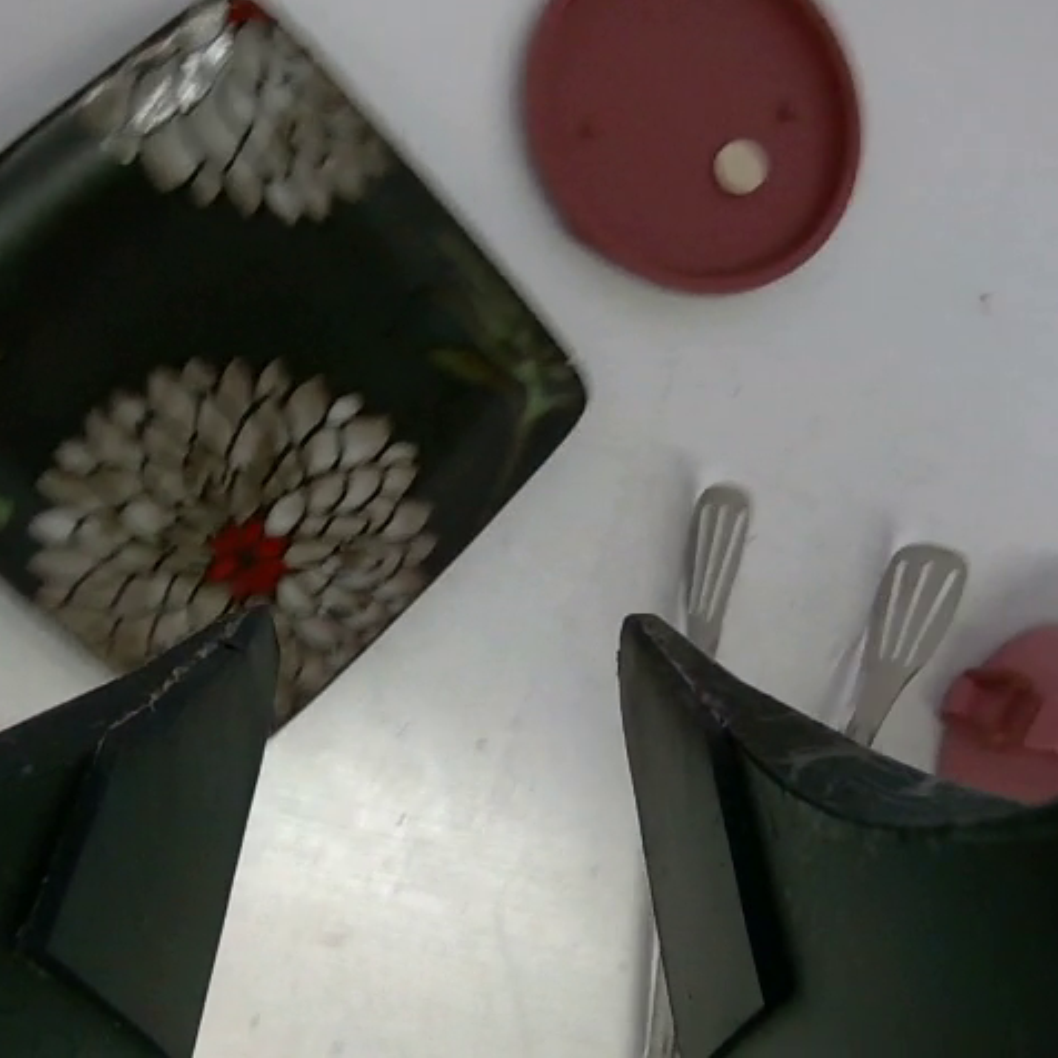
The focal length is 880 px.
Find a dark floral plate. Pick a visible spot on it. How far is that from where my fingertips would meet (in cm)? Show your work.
Where the fingertips would meet: at (443, 631), depth: about 14.9 cm
Dark floral plate: at (196, 367), depth: about 30.2 cm
Ahead = object depth - fingertip depth = 30.2 - 14.9 = 15.3 cm
Right of the fingertips: about -9.1 cm
Down from the fingertips: about -7.4 cm
Total distance = sqrt(ahead^2 + right^2 + down^2) = sqrt(15.3^2 + (-9.1)^2 + (-7.4)^2) = 19.3 cm
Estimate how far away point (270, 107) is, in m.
0.294
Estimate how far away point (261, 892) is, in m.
0.330
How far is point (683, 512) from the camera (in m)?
0.370
